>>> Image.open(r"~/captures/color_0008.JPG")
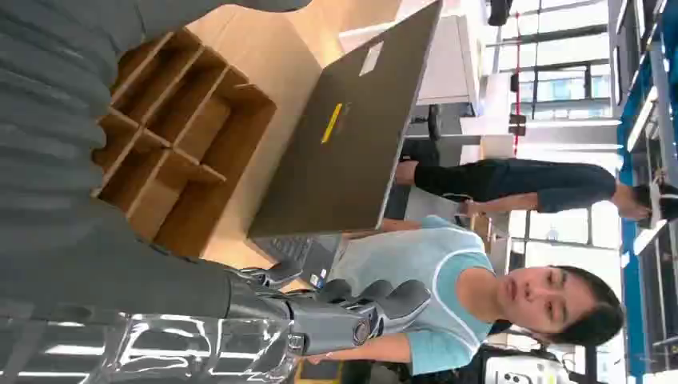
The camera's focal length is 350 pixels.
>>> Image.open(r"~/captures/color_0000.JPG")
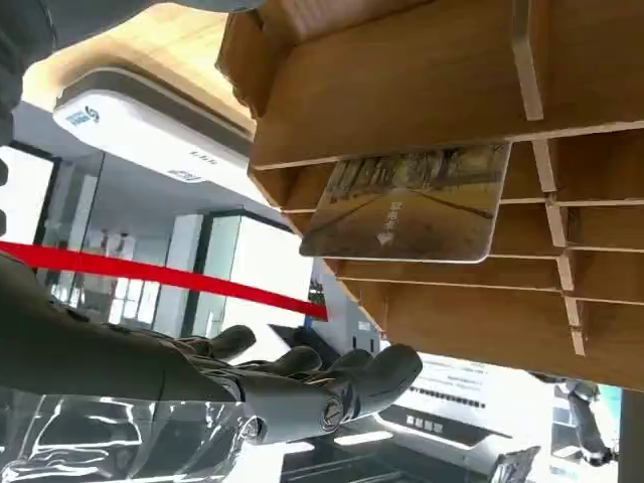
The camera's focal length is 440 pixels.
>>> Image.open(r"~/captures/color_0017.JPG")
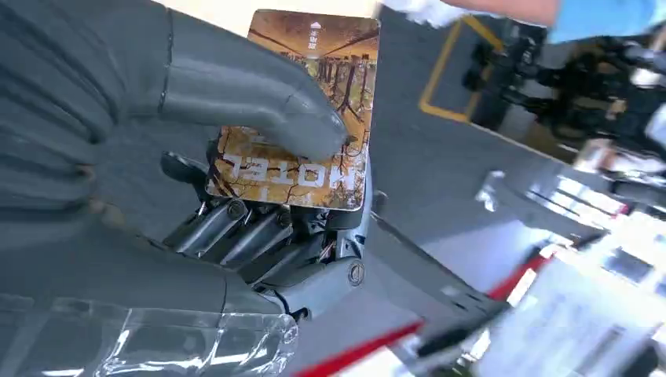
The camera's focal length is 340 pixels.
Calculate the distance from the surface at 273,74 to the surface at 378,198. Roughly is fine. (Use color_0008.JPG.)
About 304 millimetres.
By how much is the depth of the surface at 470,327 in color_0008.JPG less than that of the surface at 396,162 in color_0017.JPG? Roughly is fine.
1319 millimetres.
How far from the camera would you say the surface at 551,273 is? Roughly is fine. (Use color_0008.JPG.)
About 722 millimetres.
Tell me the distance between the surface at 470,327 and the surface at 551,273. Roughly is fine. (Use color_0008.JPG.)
About 219 millimetres.
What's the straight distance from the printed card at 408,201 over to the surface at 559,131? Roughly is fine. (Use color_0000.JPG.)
About 36 millimetres.
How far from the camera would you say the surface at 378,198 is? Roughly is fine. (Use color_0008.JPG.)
About 339 millimetres.
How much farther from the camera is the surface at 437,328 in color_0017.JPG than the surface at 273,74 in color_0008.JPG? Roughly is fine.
573 millimetres.
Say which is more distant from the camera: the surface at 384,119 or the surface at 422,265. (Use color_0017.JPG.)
The surface at 384,119.
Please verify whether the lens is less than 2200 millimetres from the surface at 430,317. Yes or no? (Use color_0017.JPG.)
Yes.
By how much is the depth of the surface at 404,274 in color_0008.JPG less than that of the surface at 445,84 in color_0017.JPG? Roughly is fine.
1181 millimetres.
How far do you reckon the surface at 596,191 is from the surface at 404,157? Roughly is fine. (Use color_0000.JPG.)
About 49 millimetres.
